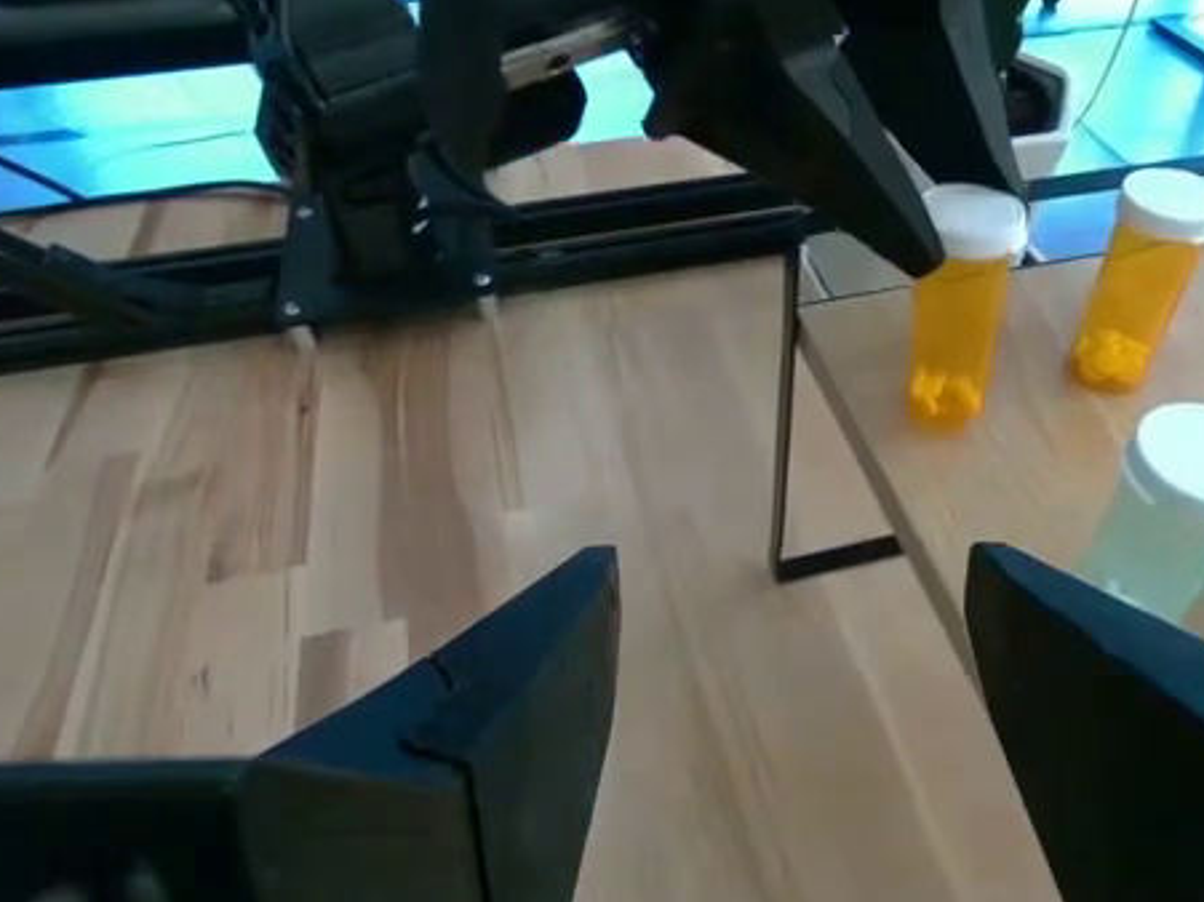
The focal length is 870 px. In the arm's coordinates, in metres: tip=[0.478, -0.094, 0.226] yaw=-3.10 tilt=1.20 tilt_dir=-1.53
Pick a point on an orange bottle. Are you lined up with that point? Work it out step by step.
Orange bottle: pixel (954, 324)
Where the gripper would land if lowered straight down: below the image
Gap right in the image ≈ 0.048 m
Gap up in the image ≈ 0.116 m
Image right, in the arm's axes = (cos(yaw), sin(yaw)) = (cos(-3.10), sin(-3.10)) = (-0.999, -0.042)
Image up, in the arm's axes = (-sin(yaw), cos(yaw)) = (0.042, -0.999)
Move = gap right × image right + gap up × image up = 0.048 × (-0.999, -0.042) + 0.116 × (0.042, -0.999) = (-0.043, -0.118) m
Target = tip + move = (0.478, -0.094) + (-0.043, -0.118) = (0.435, -0.212) m
Length of the move = √((-0.043)² + (-0.118)²) = 0.126 m
Lined up (within 0.02 m)? 0.126 ≥ 0.02, so no
